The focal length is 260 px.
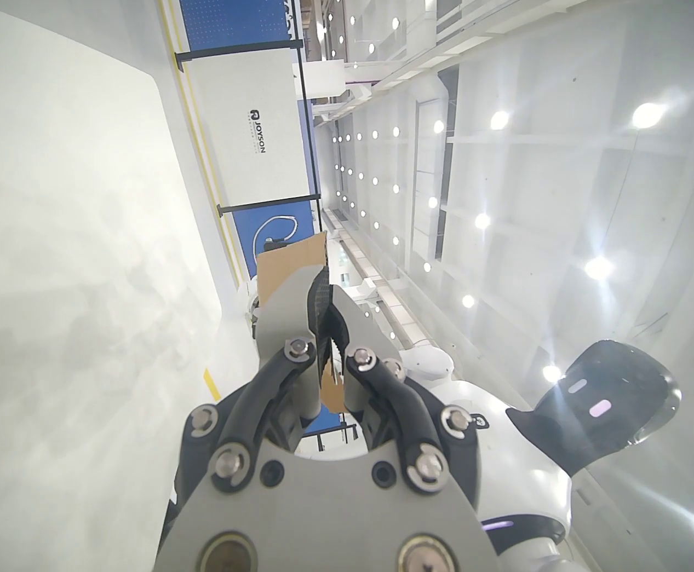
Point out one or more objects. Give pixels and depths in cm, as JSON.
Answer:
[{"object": "table", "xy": [78, 213], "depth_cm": 26.9}]

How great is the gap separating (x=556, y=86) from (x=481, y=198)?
5.985 ft

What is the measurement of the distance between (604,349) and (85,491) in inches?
31.21

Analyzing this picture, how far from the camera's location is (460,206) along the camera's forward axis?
519.4cm

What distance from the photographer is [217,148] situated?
104.38 inches

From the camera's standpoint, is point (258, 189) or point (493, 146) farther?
point (493, 146)

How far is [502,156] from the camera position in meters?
4.188

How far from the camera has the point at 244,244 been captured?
319.0cm

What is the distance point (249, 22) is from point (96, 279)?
10.282 feet

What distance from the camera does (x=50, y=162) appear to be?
23.3cm

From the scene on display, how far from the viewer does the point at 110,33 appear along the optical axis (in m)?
1.238

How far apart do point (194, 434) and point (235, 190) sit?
10.672 ft

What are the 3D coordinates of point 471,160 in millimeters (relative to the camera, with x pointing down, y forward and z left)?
(-2242, 4731, -2214)

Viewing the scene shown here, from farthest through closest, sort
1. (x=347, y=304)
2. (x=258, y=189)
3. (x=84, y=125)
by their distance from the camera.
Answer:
(x=258, y=189) > (x=84, y=125) > (x=347, y=304)

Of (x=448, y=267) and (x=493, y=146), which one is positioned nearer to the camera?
(x=493, y=146)

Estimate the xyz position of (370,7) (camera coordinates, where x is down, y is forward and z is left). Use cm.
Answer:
(-595.4, 531.6, -52.4)

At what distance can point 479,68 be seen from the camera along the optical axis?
13.440 ft

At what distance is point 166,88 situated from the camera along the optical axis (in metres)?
1.962
